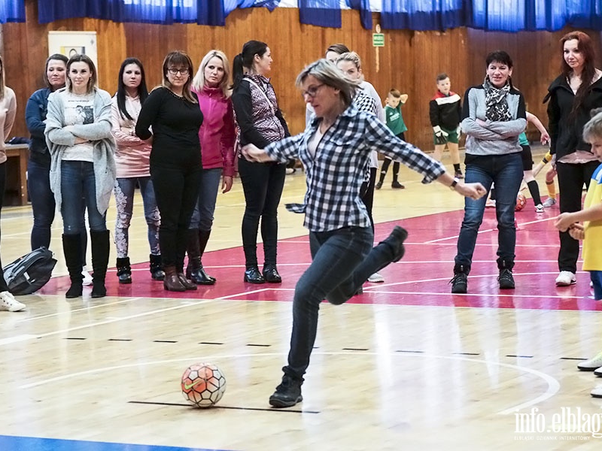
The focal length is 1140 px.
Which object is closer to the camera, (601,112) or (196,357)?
(601,112)

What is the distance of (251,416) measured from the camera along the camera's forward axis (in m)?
5.31

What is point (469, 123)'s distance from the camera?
8765 millimetres

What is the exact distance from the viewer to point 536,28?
28.3 m

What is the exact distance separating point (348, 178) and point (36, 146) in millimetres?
4908

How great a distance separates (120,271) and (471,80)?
19.4 metres

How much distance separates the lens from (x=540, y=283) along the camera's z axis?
9.21 m

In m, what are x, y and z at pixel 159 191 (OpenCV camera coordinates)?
(-1.11, -0.27, 8.96)

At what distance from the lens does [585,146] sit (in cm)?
844

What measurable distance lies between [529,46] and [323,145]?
25462 millimetres

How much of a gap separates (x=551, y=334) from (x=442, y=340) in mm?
688

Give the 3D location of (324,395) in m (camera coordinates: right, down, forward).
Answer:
(0.12, 0.85, 5.69)

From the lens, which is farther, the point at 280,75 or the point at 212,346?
the point at 280,75

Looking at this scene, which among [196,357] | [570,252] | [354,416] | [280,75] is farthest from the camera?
[280,75]

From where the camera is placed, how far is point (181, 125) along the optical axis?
889cm

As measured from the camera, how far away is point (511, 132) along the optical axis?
8680 millimetres

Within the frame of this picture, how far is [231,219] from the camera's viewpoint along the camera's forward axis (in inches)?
588

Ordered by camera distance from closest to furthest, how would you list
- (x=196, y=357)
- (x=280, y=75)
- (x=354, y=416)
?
1. (x=354, y=416)
2. (x=196, y=357)
3. (x=280, y=75)

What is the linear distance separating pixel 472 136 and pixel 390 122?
1155 cm

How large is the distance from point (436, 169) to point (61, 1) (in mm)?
14130

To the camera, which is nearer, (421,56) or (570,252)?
(570,252)

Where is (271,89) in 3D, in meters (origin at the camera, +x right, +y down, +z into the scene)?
(-0.24, -1.11, 9.30)

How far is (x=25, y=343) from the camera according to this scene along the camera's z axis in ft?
24.1
